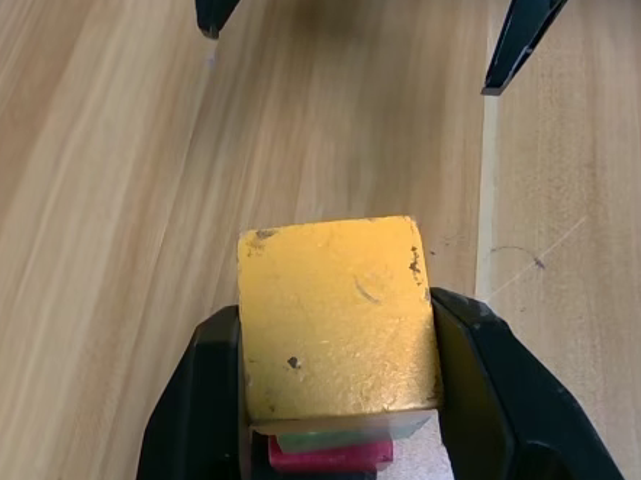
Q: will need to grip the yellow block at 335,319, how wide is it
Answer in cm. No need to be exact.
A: 4 cm
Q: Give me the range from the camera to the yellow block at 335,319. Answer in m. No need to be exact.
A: 0.12 m
